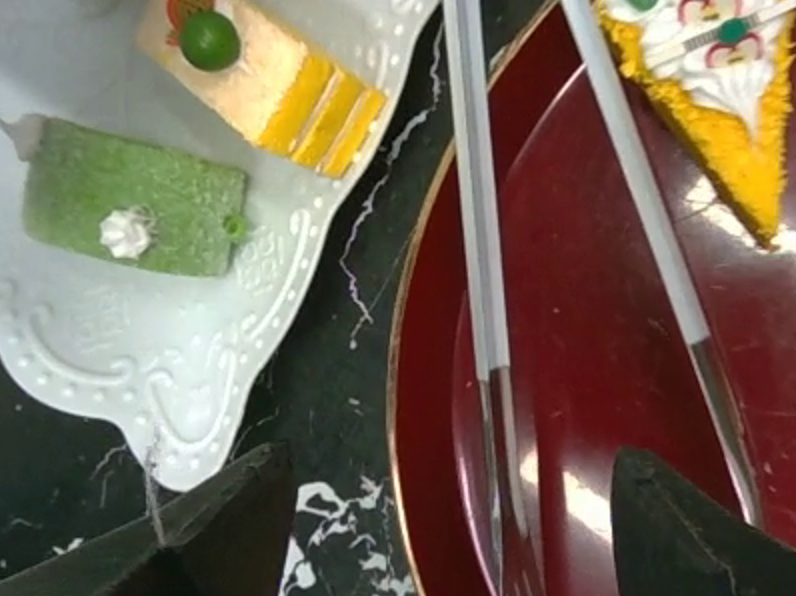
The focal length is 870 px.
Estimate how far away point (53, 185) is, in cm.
23.4
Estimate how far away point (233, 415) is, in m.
0.26
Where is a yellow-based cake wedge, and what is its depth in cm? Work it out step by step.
Location: (699, 3)
Opposite edges: (620, 65), (788, 79)
Span in the image = √((788 - 620)² + (79 - 65)²) = 169 px
True span ≈ 3.8 cm
Depth = focal length × true span / span in the image = 870 × 3.8 / 169 = 19.6 cm
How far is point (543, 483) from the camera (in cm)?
25.2
